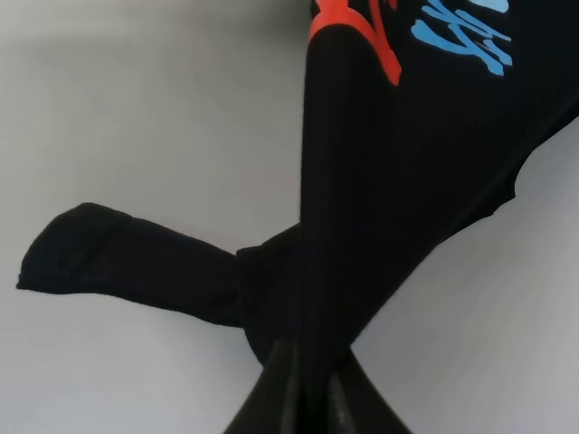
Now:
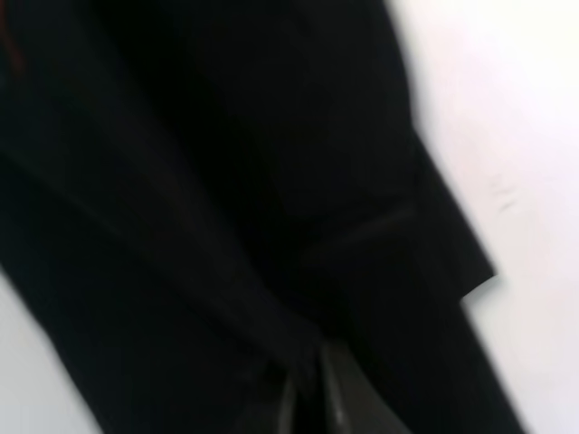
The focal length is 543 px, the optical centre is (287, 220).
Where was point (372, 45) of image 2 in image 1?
out of view
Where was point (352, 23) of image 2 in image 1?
out of view
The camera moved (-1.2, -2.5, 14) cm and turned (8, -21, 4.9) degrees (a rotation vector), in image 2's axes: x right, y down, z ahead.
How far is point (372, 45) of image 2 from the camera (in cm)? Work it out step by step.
Same point in image 1: out of view, so can't triangulate
Depth ≈ 19.2 cm
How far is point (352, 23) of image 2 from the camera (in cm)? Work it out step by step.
Same point in image 1: out of view, so can't triangulate
Depth ≈ 19.2 cm
